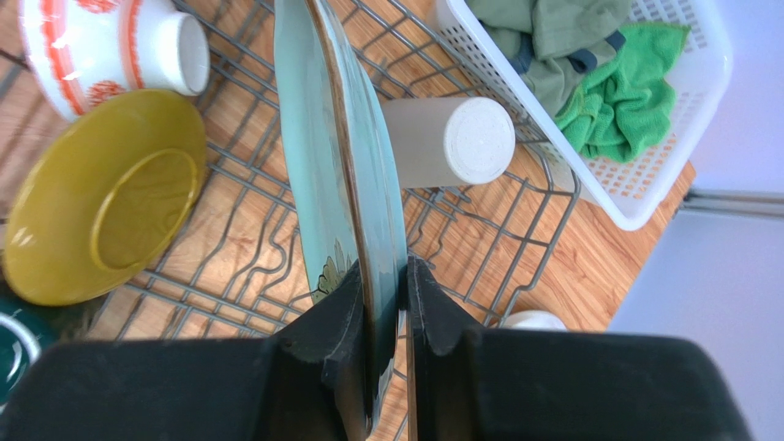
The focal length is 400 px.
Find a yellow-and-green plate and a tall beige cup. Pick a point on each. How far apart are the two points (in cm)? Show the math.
Yellow-and-green plate: at (101, 198), depth: about 21.0 cm
Tall beige cup: at (446, 138), depth: about 26.6 cm
Gap across the image: about 19.8 cm
Depth gap = 26.6 - 21.0 = 5.6 cm
Distance = sqrt(gap across the image^2 + depth gap^2) = sqrt(19.8^2 + 5.6^2) = 20.6 cm
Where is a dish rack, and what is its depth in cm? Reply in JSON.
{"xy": [230, 248], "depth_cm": 35.1}
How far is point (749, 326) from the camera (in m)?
0.534
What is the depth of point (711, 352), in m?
0.545
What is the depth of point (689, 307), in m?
0.598
